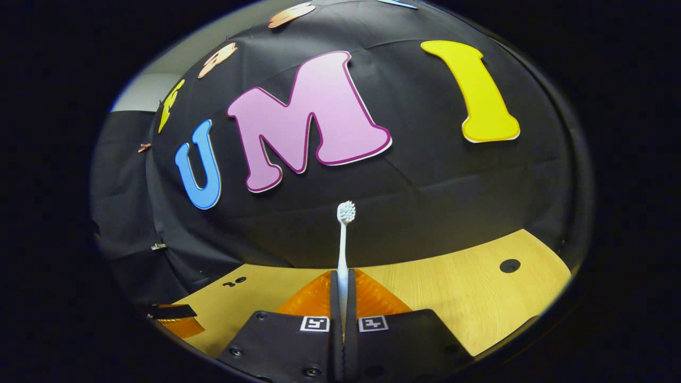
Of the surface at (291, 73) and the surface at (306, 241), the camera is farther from the surface at (306, 241).
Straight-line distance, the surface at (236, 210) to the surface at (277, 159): 25 centimeters.
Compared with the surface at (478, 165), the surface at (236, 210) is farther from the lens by 20 centimeters.
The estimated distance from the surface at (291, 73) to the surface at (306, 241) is 48 centimeters.
